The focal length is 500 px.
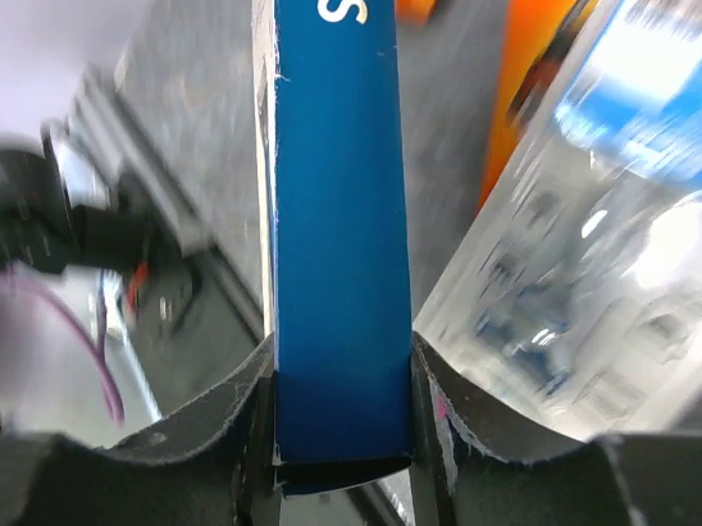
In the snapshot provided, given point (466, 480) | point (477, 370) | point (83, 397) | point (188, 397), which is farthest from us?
point (83, 397)

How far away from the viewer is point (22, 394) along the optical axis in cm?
60.1

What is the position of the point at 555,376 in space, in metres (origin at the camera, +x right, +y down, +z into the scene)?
(0.078, 0.044, 0.190)

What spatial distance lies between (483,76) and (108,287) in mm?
405

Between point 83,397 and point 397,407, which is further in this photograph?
point 83,397

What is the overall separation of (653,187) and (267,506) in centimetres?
15.9

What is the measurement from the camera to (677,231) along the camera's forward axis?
168mm

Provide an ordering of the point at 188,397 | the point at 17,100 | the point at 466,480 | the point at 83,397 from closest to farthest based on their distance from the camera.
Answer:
the point at 466,480 < the point at 188,397 < the point at 83,397 < the point at 17,100

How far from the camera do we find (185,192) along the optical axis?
43.8cm

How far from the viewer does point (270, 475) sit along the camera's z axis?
0.338 feet

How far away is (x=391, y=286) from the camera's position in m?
0.13

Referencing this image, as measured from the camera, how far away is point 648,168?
0.16 metres

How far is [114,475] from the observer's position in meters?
0.04

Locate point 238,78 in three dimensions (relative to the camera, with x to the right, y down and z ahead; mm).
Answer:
(-91, -150, 408)

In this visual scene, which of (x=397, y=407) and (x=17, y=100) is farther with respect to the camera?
(x=17, y=100)

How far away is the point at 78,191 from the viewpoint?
589mm

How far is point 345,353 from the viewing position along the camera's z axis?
12.0cm

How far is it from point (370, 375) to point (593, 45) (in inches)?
5.54

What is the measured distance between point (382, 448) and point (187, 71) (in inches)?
17.53

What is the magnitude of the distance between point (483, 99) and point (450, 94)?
21 millimetres

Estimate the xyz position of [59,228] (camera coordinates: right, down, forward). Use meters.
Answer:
(-0.210, -0.025, 0.360)

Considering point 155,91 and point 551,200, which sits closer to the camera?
point 551,200

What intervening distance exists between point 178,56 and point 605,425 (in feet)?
1.56
